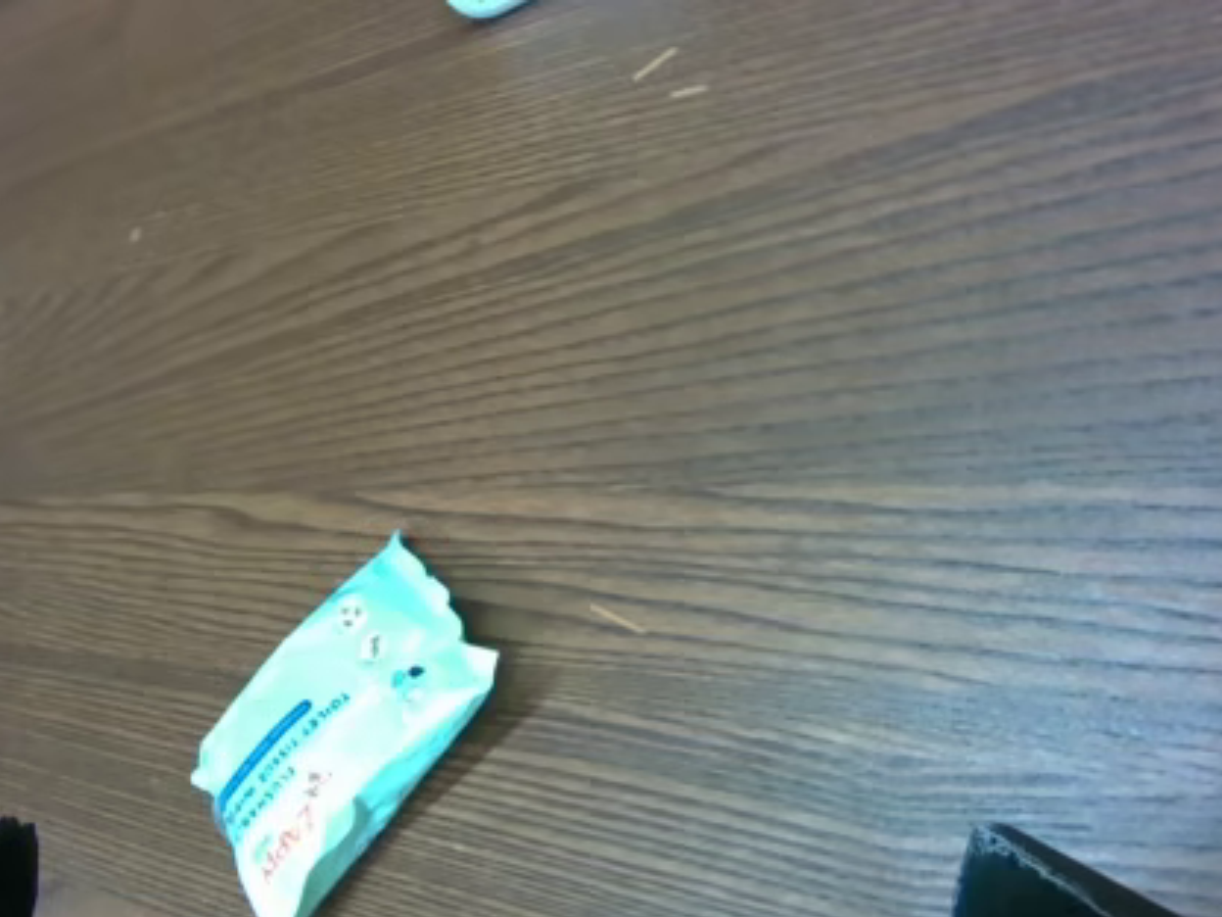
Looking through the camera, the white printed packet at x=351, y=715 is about 300 mm away.
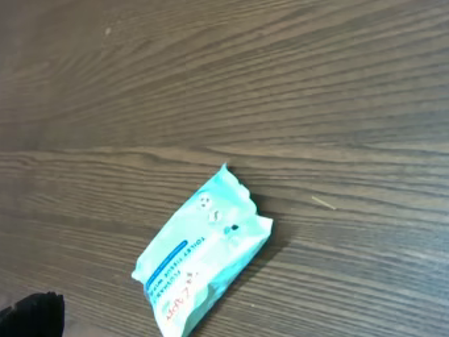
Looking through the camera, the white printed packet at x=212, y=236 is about 299 mm away.
